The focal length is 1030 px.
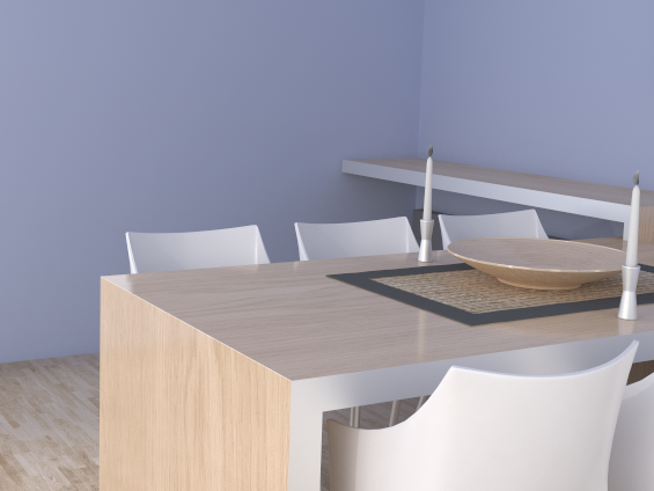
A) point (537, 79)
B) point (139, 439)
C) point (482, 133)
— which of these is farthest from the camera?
point (482, 133)

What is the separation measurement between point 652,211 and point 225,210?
1969 mm

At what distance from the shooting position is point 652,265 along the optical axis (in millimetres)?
3170

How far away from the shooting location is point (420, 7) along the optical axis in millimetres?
5197

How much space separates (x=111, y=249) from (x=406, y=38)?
1.85 m

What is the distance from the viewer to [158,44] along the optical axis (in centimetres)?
447

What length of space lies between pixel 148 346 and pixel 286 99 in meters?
2.62

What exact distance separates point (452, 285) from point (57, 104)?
7.31 feet

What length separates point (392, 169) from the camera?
4.74 meters

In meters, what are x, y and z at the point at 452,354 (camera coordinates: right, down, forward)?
(0.25, 0.22, 2.09)

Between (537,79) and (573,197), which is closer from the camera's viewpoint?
(573,197)

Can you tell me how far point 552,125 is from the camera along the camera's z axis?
4.52 m

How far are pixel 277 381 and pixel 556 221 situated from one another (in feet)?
9.43

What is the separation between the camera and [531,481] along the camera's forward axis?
185 cm

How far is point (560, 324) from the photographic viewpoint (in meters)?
2.38

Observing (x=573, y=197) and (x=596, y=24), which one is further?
(x=596, y=24)

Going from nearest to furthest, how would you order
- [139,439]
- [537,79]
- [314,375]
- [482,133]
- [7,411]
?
[314,375]
[139,439]
[7,411]
[537,79]
[482,133]

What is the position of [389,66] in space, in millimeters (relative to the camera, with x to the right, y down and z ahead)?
(312, -897, 5151)

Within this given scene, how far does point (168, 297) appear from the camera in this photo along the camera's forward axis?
8.16ft

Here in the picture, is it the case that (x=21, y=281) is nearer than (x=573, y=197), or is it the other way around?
(x=573, y=197)

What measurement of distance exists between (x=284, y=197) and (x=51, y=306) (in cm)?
124

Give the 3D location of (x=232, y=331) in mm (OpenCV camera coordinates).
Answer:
(-203, 183, 2188)

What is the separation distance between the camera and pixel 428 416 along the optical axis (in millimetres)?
1798
